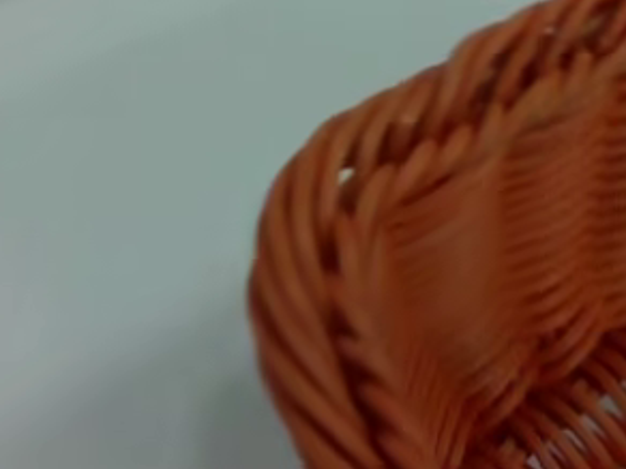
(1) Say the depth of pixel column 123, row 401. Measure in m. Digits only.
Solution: 0.340
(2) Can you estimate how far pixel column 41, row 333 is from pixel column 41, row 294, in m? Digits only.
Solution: 0.012
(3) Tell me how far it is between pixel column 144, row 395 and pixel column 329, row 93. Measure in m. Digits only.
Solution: 0.104
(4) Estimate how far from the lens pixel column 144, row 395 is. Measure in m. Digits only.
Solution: 0.340
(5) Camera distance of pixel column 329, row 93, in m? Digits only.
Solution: 0.379
